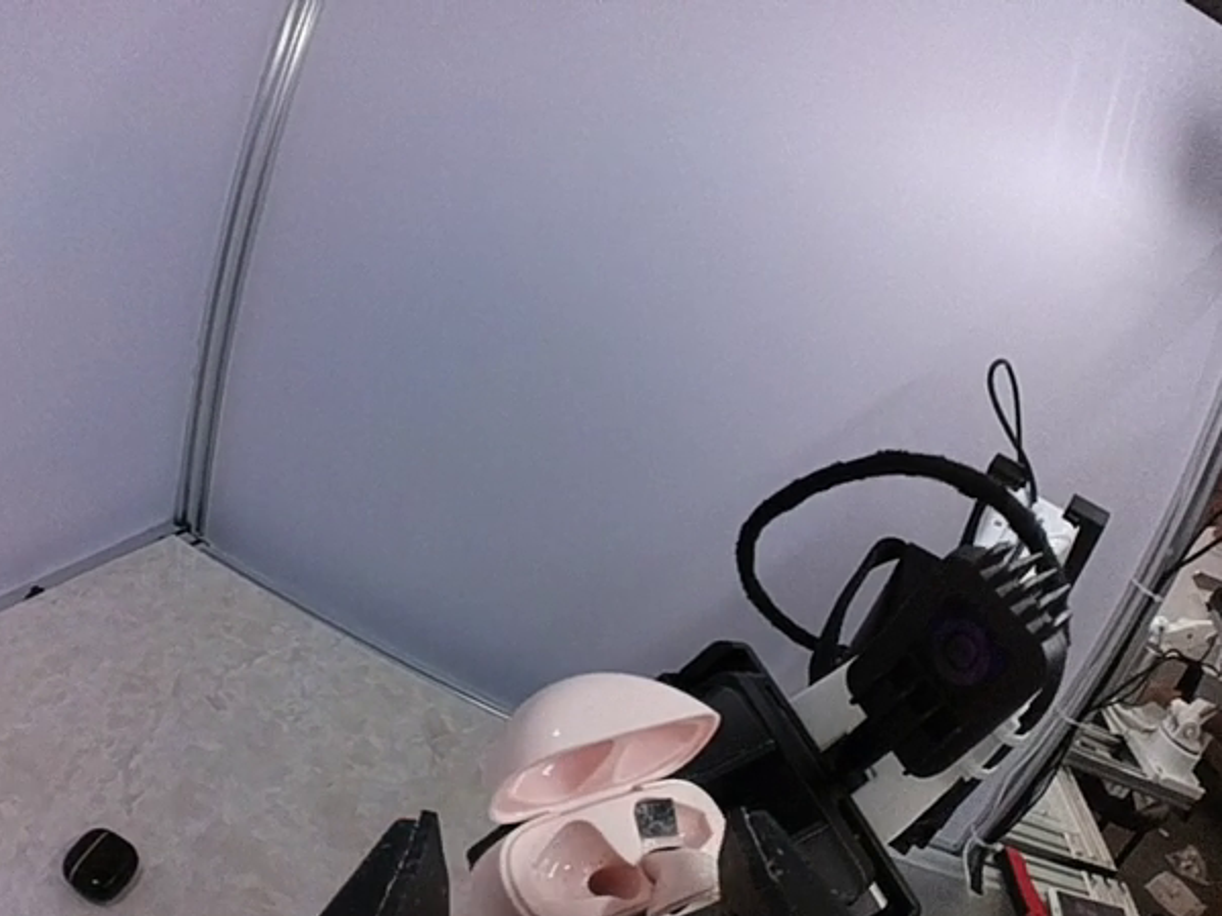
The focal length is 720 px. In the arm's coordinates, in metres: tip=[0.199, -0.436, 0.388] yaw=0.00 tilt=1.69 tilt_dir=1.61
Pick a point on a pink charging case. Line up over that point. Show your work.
Pink charging case: at (576, 770)
Going straight down, the gripper lands at: (552, 901)
Gap right in the image ≈ 0.000 m
Gap up in the image ≈ 0.018 m
Image right, in the arm's axes = (cos(yaw), sin(yaw)) = (cos(0.00), sin(0.00)) = (1.000, 0.000)
Image up, in the arm's axes = (-sin(yaw), cos(yaw)) = (0.000, 1.000)
Move = gap right × image right + gap up × image up = 0.000 × (1.000, 0.000) + 0.018 × (0.000, 1.000) = (0.000, 0.018) m
Target = tip + move = (0.199, -0.436) + (0.000, 0.018) = (0.199, -0.418) m
Distance to move = √(0.000² + 0.018²) = 0.018 m
Already lined up (within 0.02 m)? 0.018 < 0.02, so yes
